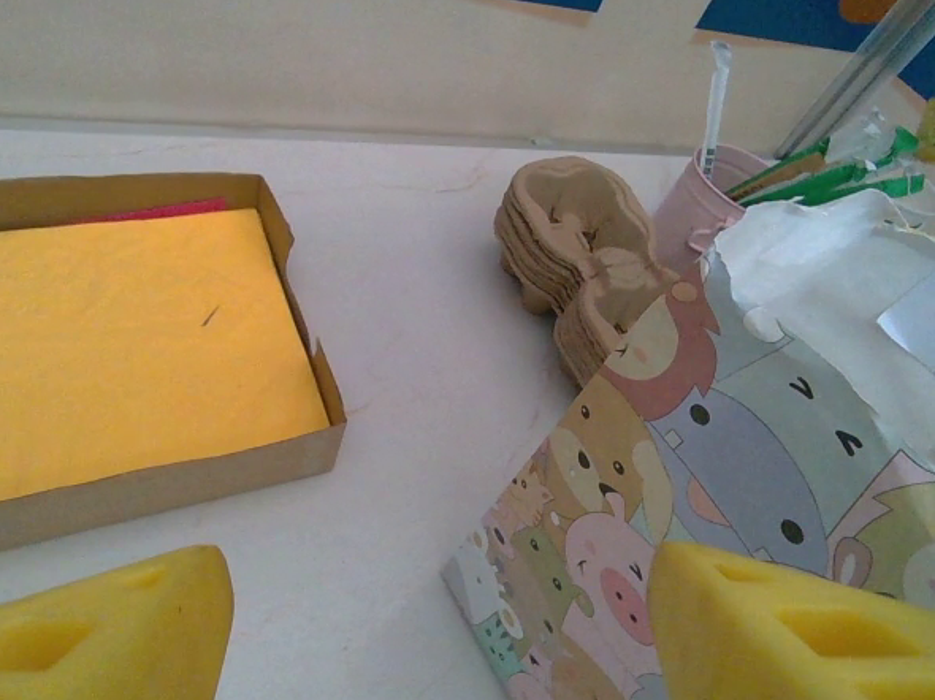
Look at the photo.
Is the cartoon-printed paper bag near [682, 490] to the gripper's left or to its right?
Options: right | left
right
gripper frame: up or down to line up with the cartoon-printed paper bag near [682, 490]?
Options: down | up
down
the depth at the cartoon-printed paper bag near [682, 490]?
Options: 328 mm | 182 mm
182 mm
